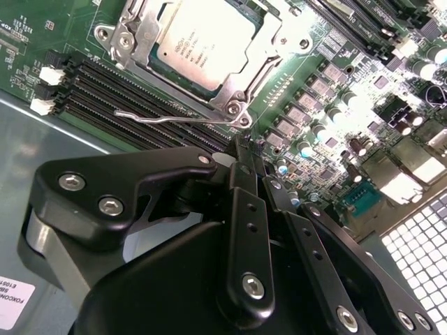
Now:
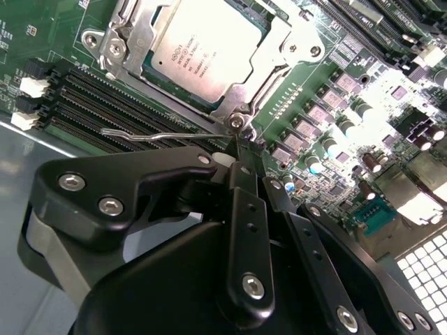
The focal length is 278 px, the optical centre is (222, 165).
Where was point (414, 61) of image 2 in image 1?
[392, 52]
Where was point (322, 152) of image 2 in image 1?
[312, 138]
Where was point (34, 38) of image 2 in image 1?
[52, 31]
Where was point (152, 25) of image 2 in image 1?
[158, 20]
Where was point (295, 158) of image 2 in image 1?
[288, 143]
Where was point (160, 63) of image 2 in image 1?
[164, 54]
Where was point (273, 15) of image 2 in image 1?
[265, 11]
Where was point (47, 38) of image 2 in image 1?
[63, 31]
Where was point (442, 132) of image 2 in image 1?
[421, 118]
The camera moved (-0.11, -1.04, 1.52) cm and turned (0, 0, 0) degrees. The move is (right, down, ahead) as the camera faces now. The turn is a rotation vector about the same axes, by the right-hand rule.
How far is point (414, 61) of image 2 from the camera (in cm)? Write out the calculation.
Match in image 1: (392, 52)
Lens distortion: small
Without the rotation = (392, 52) rotated by (0, 0, 0) degrees = (392, 52)
Disparity in x = 392 - 414 = -22 px
Pixels from centre = 392 - 222 = 170 px
Depth = (focal length * move right - pixels from centre * move ahead) / disparity = (278 * (-0.11) - 170 * 1.52) / (-22) = (-30.58 - 258.4) / (-22) = -288.98 / (-22) = 13.1 cm
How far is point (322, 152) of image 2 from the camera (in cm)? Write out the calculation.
Match in image 1: (312, 138)
Lens distortion: small
Without the rotation = (312, 138) rotated by (0, 0, 0) degrees = (312, 138)
Disparity in y = 138 - 152 = -14 px
Pixels from centre = 138 - 165 = -27 px
Depth = (focal length * move down - pixels from centre * move ahead) / disparity = (278 * (-1.04) - (-27) * 1.52) / (-14) = (-289.12 - (-41.04)) / (-14) = -248.08 / (-14) = 17.7 cm
